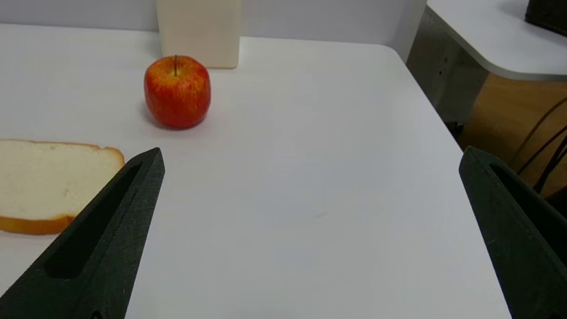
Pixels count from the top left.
Between the point at <264, 201> and the white box located at <199, 25>, the one that lies farther from the camera is the white box located at <199, 25>.
The distance from the camera to the point at <524, 78> exceeds that to the point at <18, 298> by 63.6 cm.
From the look of it, the point at <488, 58> is 72.5 cm from the camera.
Seen from the camera, the point at <452, 129> lies at a depth of 185.0 cm.
